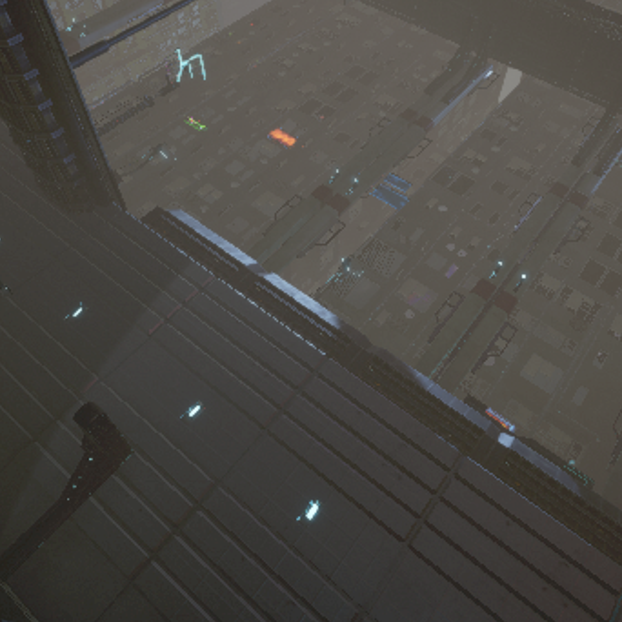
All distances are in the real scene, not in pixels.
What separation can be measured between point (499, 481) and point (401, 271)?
19437 mm

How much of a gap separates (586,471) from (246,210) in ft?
88.6

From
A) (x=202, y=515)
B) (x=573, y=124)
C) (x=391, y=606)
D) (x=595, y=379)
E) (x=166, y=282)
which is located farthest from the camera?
(x=573, y=124)

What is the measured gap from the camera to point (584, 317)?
36466mm

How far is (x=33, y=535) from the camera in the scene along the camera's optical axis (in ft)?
62.5

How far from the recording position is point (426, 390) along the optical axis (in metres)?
22.5

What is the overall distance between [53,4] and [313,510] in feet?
241

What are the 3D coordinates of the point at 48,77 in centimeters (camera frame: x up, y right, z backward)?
(852, -946, -2076)

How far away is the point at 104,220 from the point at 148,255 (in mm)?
3146

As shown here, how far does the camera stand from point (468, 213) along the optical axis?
40.5 meters

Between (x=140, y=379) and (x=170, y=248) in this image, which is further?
(x=170, y=248)

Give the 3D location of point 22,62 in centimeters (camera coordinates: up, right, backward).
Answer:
(866, -994, -1987)

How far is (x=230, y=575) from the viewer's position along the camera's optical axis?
18.7 m

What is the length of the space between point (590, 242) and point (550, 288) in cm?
532

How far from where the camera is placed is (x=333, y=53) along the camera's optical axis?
50.7m

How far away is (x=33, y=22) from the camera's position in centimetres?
1906

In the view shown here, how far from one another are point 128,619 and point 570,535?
13.8 metres

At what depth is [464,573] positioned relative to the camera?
18.6 meters

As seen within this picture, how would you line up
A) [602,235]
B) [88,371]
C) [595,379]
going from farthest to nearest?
[602,235]
[595,379]
[88,371]

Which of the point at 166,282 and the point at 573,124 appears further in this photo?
the point at 573,124

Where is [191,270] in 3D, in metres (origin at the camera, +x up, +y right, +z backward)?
(1.85, -4.97, -24.78)

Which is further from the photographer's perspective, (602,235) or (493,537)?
(602,235)

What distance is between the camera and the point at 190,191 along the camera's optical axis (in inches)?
1579
